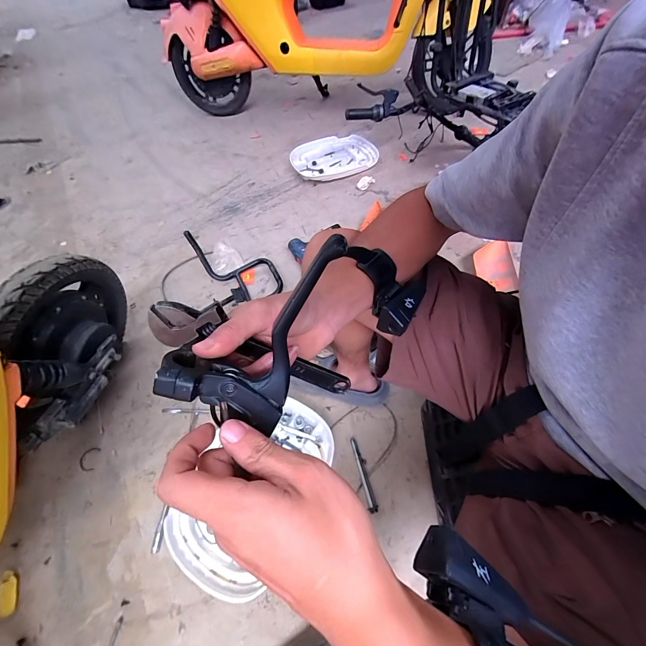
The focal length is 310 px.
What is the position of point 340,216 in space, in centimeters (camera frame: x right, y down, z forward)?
(6.4, -38.8, 112.1)

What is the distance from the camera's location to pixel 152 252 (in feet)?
3.517

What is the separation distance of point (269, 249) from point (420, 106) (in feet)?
2.740

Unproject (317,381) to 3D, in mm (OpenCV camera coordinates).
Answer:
(-5, 59, 313)

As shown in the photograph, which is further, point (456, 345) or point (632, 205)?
point (456, 345)

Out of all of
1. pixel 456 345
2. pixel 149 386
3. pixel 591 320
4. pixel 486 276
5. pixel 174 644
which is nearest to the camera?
pixel 591 320

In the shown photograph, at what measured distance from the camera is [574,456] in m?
0.312

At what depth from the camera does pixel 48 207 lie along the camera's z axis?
1.261 meters

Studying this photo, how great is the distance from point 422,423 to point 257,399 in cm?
58.7

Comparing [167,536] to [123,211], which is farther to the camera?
[123,211]

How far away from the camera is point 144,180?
130.7 cm

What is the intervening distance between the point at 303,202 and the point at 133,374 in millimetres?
812

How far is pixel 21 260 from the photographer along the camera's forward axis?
1090 millimetres

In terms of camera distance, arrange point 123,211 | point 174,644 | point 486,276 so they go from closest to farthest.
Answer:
point 174,644 < point 486,276 < point 123,211

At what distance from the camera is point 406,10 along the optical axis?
1.182 m

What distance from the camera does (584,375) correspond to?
25.4 cm

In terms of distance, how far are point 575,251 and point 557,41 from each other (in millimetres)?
2549

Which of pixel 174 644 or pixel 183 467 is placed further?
pixel 174 644

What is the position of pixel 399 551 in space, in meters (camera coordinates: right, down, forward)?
(0.145, 0.433, 0.577)

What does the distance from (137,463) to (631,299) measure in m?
0.872

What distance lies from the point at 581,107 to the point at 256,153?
143.8 centimetres

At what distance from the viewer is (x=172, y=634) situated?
0.545 meters

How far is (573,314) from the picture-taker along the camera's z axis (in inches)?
9.58
